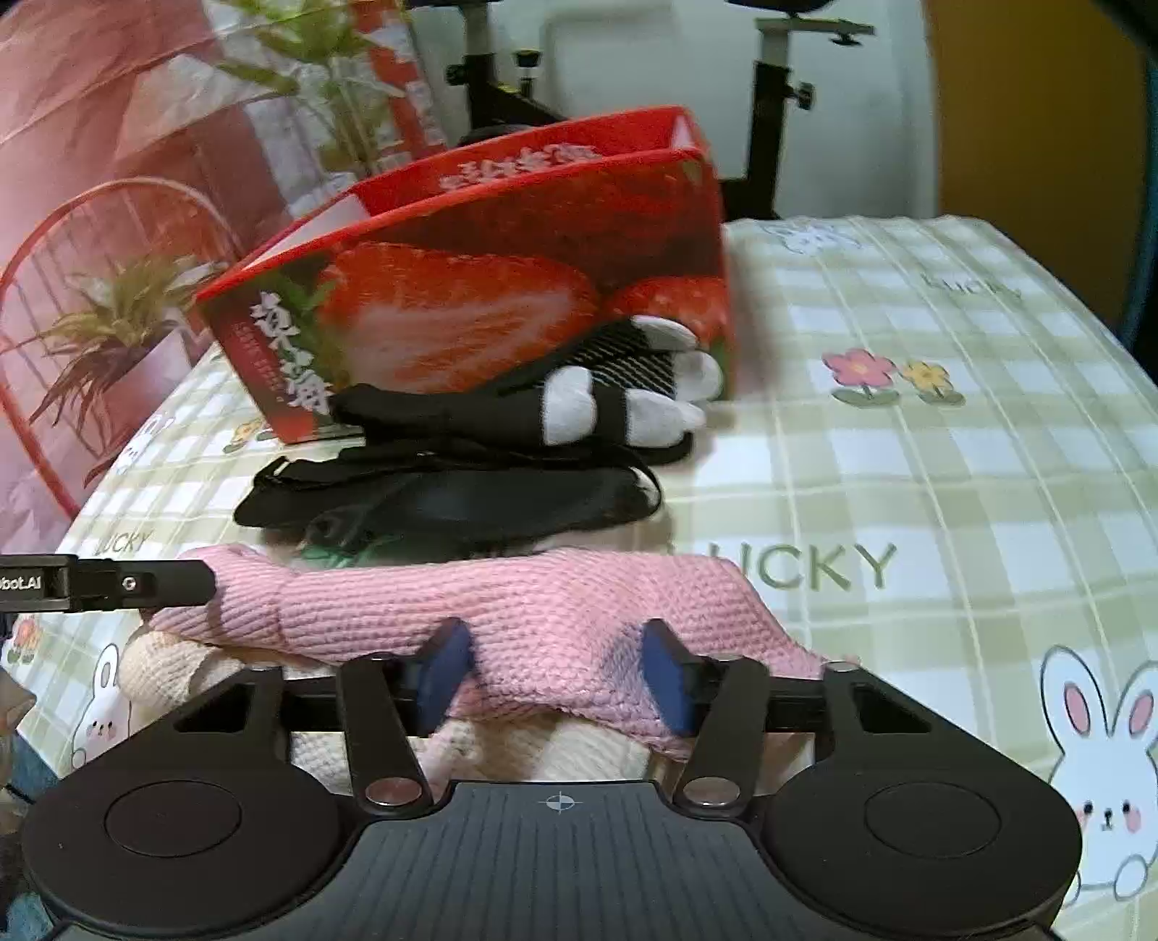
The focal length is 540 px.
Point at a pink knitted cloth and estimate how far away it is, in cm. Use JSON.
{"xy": [556, 622], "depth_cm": 14.0}
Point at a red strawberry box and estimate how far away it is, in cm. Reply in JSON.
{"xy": [456, 266], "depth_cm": 23.3}
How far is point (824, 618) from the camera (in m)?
0.170
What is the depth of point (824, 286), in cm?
32.6
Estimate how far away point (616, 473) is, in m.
0.217
